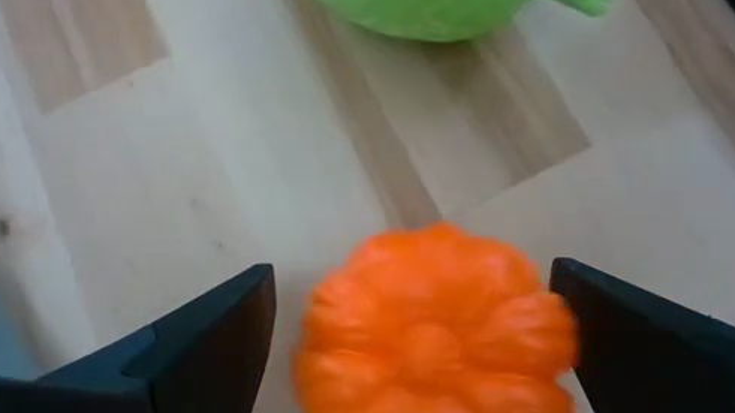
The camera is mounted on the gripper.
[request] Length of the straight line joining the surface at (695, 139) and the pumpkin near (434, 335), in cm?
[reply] Approximately 9.2 centimetres.
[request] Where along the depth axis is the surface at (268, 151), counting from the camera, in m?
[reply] It's roughly 0.124 metres from the lens.
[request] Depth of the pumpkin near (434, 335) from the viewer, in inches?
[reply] Looks like 3.2 inches.
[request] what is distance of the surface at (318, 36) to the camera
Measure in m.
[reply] It's about 0.130 metres away.
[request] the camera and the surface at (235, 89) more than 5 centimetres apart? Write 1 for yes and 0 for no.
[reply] 1
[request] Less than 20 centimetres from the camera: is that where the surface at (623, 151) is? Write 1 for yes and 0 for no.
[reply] 1
